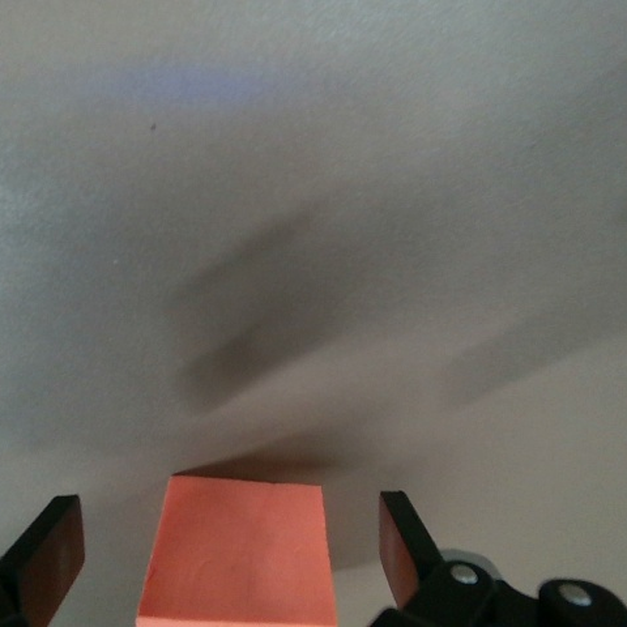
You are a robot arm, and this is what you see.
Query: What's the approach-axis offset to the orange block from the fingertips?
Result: 9 mm
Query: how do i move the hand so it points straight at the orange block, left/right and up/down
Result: 2 mm right, 25 mm down
